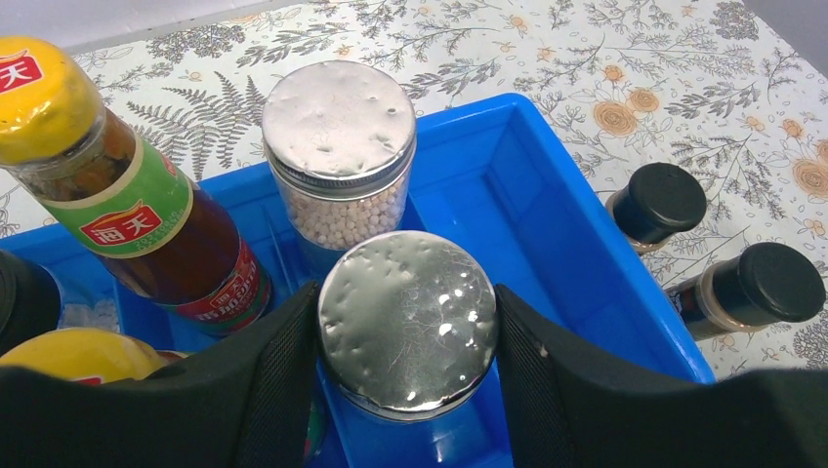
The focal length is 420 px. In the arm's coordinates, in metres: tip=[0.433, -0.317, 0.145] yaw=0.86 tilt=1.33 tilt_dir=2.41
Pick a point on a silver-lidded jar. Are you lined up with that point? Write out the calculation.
Silver-lidded jar: at (406, 296)
Where the gripper would land, going straight down: (410, 291)
Error right in the picture ≈ -0.002 m
Error up in the picture ≈ -0.008 m
Picture right, in the arm's axes = (cos(yaw), sin(yaw)) = (cos(0.86), sin(0.86)) = (0.652, 0.758)
Picture up, in the arm's axes = (-sin(yaw), cos(yaw)) = (-0.758, 0.652)
Move = error right × picture right + error up × picture up = -0.002 × (0.652, 0.758) + (-0.008) × (-0.758, 0.652) = (0.005, -0.007) m
Goal = tip + move = (0.433, -0.317) + (0.005, -0.007) = (0.438, -0.324) m
Distance to move = √(0.005² + (-0.007)²) = 0.009 m
Lined up (within 0.02 m)? 0.009 < 0.02, so yes
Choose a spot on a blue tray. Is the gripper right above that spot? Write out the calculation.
Blue tray: at (501, 195)
Where the gripper would land, going straight down: (410, 291)
Error right in the picture ≈ 0.079 m
Error up in the picture ≈ 0.120 m
Picture right, in the arm's axes = (cos(yaw), sin(yaw)) = (cos(0.86), sin(0.86)) = (0.652, 0.758)
Picture up, in the arm's axes = (-sin(yaw), cos(yaw)) = (-0.758, 0.652)
Move = error right × picture right + error up × picture up = 0.079 × (0.652, 0.758) + 0.120 × (-0.758, 0.652) = (-0.039, 0.138) m
Goal = tip + move = (0.433, -0.317) + (-0.039, 0.138) = (0.394, -0.179) m
Distance to move = √((-0.039)² + 0.138²) = 0.143 m
Lined up (within 0.02 m)? 0.143 ≥ 0.02, so no
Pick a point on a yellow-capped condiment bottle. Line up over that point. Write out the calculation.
Yellow-capped condiment bottle: at (128, 204)
Where the gripper would land, going straight down: (410, 291)
Error right in the picture ≈ -0.092 m
Error up in the picture ≈ 0.020 m
Picture right, in the arm's axes = (cos(yaw), sin(yaw)) = (cos(0.86), sin(0.86)) = (0.652, 0.758)
Picture up, in the arm's axes = (-sin(yaw), cos(yaw)) = (-0.758, 0.652)
Move = error right × picture right + error up × picture up = -0.092 × (0.652, 0.758) + 0.020 × (-0.758, 0.652) = (-0.075, -0.057) m
Goal = tip + move = (0.433, -0.317) + (-0.075, -0.057) = (0.358, -0.374) m
Distance to move = √((-0.075)² + (-0.057)²) = 0.094 m
Lined up to begin with (within 0.02 m)? 0.094 ≥ 0.02, so no
